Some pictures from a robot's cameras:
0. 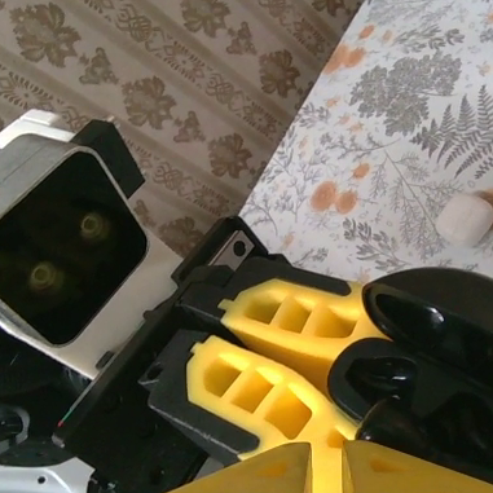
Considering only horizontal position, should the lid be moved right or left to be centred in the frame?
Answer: left
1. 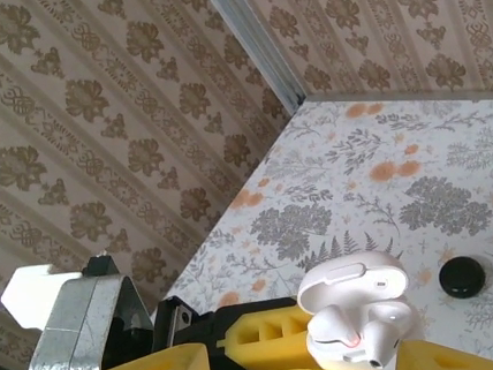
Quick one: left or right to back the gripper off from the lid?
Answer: left
